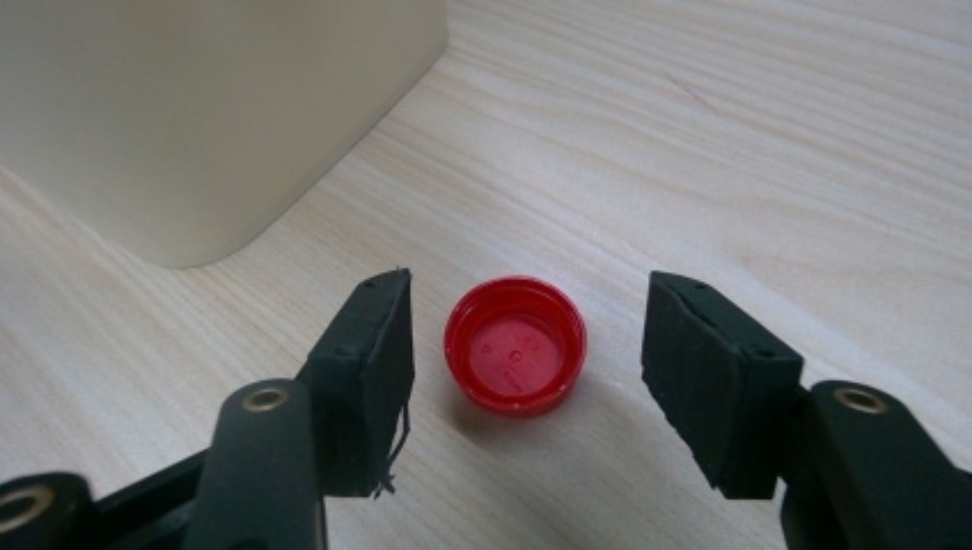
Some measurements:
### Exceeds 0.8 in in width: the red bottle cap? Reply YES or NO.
YES

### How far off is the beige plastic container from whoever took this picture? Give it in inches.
4.4 in

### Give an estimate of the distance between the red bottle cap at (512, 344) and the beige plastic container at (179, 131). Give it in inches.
3.6 in

